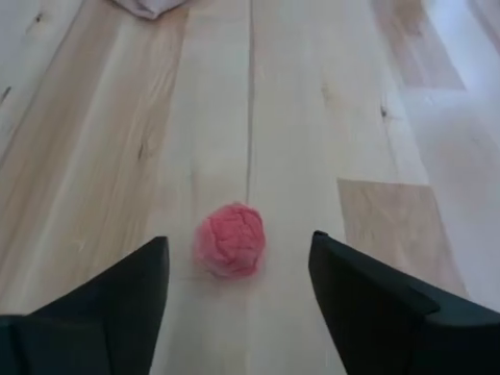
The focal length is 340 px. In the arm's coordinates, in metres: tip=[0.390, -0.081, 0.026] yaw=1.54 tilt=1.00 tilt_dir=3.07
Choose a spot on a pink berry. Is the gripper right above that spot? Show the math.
Pink berry: pixel (231, 240)
Spot straight below the gripper: (227, 282)
Error right in the image ≈ 0.002 m
Error up in the image ≈ 0.011 m
Image right, in the arm's axes = (cos(yaw), sin(yaw)) = (cos(1.54), sin(1.54)) = (0.031, 1.000)
Image up, in the arm's axes = (-sin(yaw), cos(yaw)) = (-1.000, 0.031)
Move = error right * image right + error up * image up = 0.002 * (0.031, 1.000) + 0.011 * (-1.000, 0.031) = (-0.011, 0.002) m
New position = tip + move = (0.390, -0.081) + (-0.011, 0.002) = (0.379, -0.079) m
Distance to move = sqrt((-0.011)^2 + 0.002^2) = 0.011 m
Lined up (within 0.02 m)? 0.011 < 0.02, so yes
